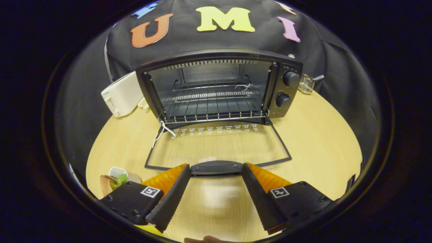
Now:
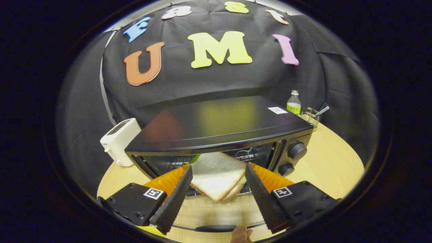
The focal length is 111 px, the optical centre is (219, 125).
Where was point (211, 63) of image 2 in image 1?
[215, 28]
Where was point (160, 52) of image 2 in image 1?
[168, 20]
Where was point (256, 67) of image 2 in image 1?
[258, 36]
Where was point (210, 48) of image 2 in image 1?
[216, 17]
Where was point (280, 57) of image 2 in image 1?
[282, 33]
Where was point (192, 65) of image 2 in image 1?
[198, 29]
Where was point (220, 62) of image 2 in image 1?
[225, 28]
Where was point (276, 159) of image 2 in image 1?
[273, 86]
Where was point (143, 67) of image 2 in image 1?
[150, 33]
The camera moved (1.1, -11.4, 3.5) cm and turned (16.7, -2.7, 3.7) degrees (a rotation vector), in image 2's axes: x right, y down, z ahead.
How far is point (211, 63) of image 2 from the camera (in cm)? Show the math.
Match in image 1: (215, 28)
Lens distortion: too large to triangulate
Estimated depth ≈ 50.4 cm
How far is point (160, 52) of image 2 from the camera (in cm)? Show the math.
Match in image 1: (168, 20)
Lens distortion: too large to triangulate
Estimated depth ≈ 44.2 cm
